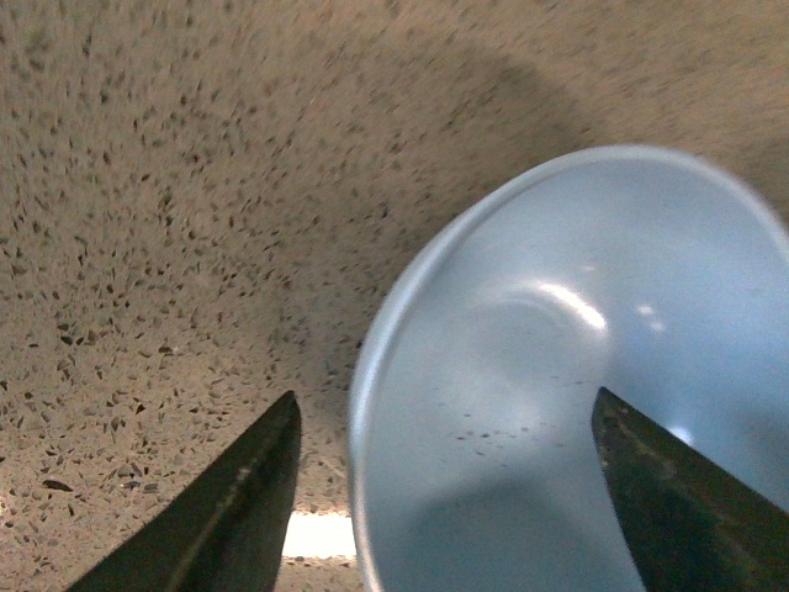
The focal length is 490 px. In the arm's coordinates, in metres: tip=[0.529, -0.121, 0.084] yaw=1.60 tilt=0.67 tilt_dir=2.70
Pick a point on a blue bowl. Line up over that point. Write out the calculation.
Blue bowl: pixel (555, 395)
Going straight down, the gripper lands at: (362, 382)
Error right in the image ≈ 0.065 m
Error up in the image ≈ -0.005 m
Image right, in the arm's axes = (cos(yaw), sin(yaw)) = (cos(1.60), sin(1.60)) = (-0.029, 1.000)
Image up, in the arm's axes = (-sin(yaw), cos(yaw)) = (-1.000, -0.029)
Move = error right × image right + error up × image up = 0.065 × (-0.029, 1.000) + (-0.005) × (-1.000, -0.029) = (0.003, 0.065) m
New position = tip + move = (0.529, -0.121) + (0.003, 0.065) = (0.532, -0.056) m
Length of the move = √(0.003² + 0.065²) = 0.065 m
Lined up before the move (within 0.02 m)? 0.065 ≥ 0.02, so no
